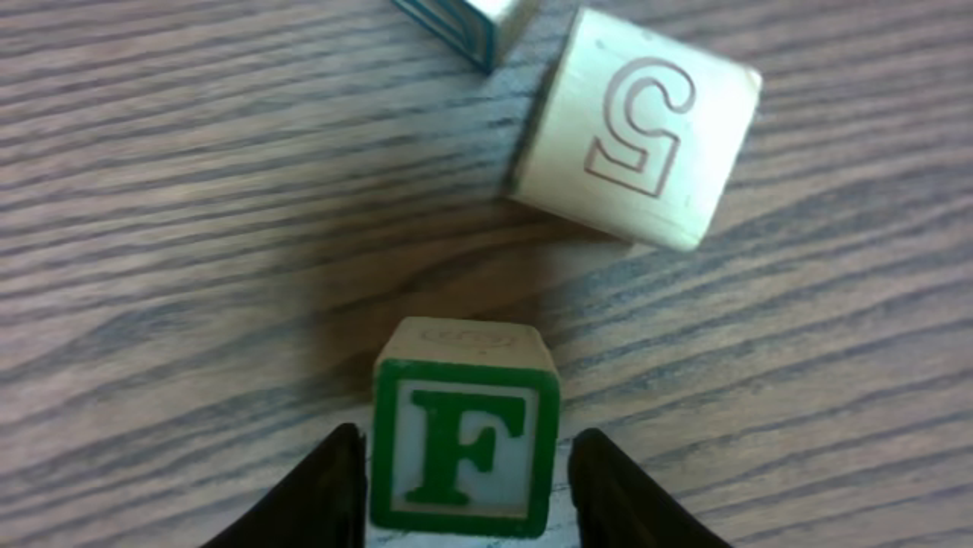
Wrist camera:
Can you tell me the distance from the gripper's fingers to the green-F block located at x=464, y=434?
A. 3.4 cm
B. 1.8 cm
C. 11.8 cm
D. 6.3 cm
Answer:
B
